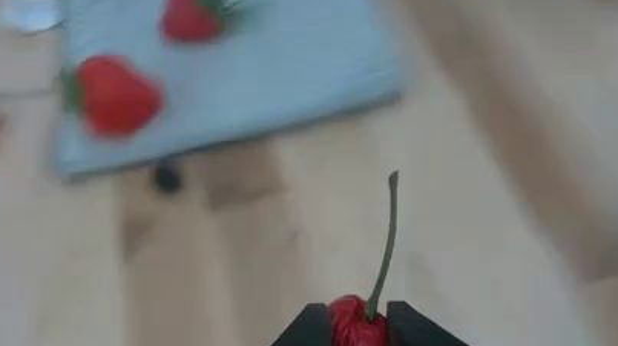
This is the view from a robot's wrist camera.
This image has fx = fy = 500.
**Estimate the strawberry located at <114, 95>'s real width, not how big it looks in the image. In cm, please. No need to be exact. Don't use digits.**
Three centimetres

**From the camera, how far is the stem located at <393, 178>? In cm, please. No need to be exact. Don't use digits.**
Twenty-two centimetres

